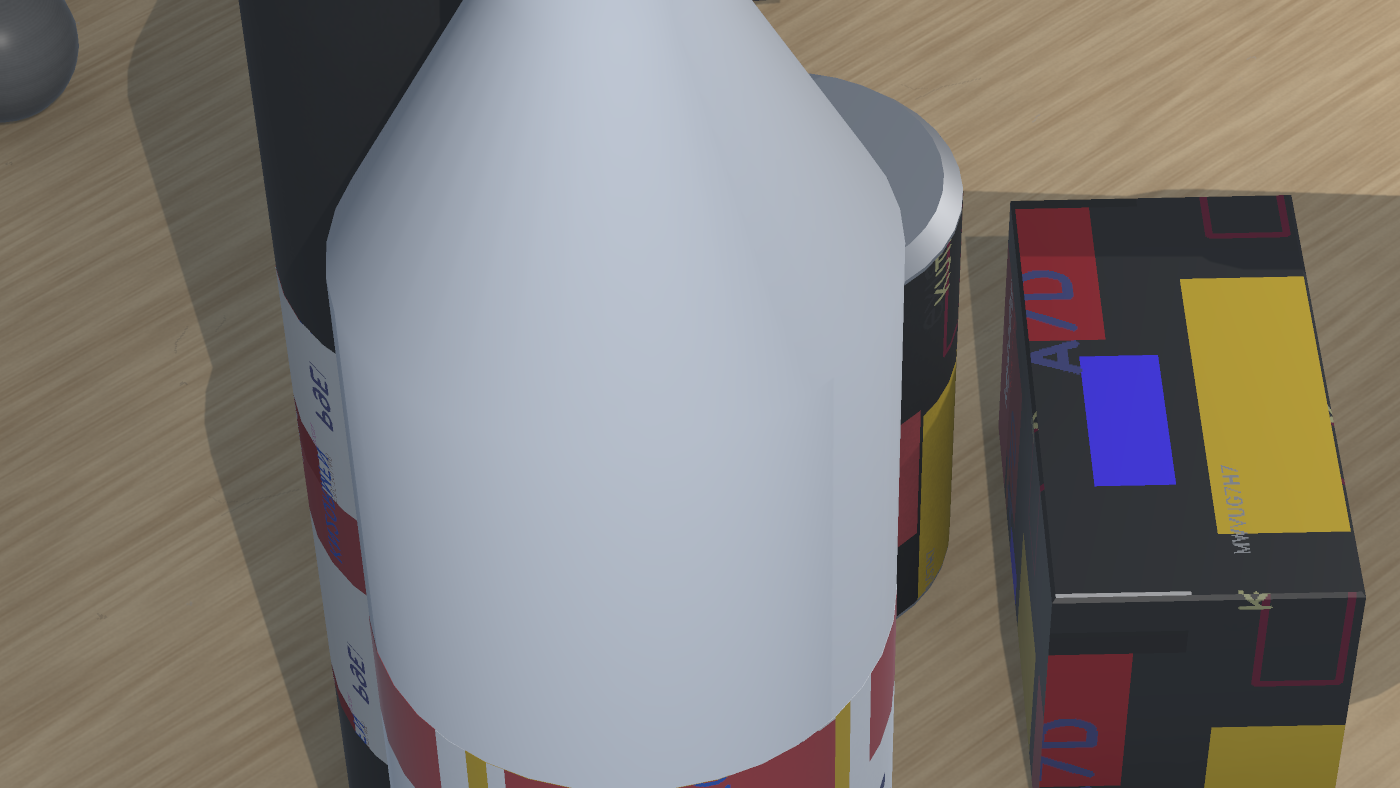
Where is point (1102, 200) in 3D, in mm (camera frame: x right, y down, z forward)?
(88, -42, 796)

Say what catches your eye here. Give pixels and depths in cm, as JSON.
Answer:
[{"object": "box", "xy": [1174, 497], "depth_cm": 73.2}]

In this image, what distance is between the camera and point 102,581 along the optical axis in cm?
81.9

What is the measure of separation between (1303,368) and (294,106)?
9.76 inches

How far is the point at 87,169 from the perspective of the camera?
0.92 m

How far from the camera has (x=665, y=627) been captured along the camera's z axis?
54.8cm

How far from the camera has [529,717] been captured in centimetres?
56.7

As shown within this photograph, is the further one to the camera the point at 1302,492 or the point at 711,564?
the point at 1302,492

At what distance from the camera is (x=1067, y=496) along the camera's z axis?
733mm

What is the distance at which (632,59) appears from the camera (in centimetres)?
50.5

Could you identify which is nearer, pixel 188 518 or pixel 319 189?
pixel 319 189

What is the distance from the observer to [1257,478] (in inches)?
28.96

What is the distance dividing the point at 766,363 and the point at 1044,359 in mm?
246

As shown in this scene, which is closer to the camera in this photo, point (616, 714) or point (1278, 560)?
point (616, 714)

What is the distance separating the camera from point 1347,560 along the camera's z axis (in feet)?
2.36

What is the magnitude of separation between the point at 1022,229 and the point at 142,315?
0.739 feet

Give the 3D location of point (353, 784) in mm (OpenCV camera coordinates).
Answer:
(-72, 81, 756)

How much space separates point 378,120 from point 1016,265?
0.22 metres
